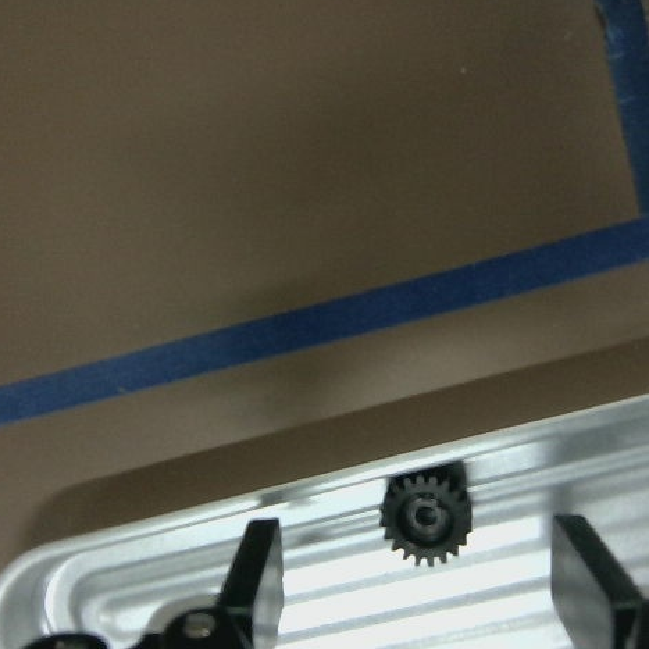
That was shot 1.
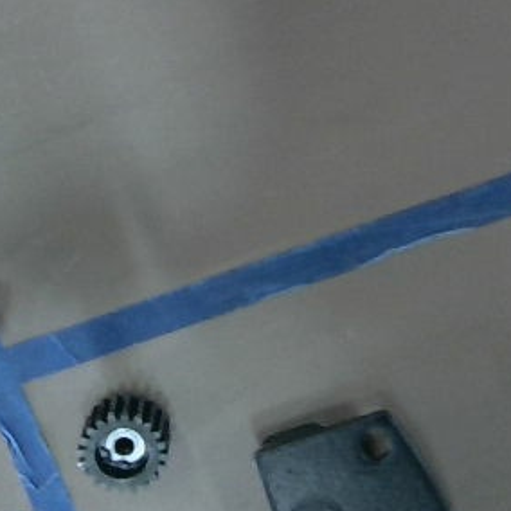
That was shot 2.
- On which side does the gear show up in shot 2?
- Left.
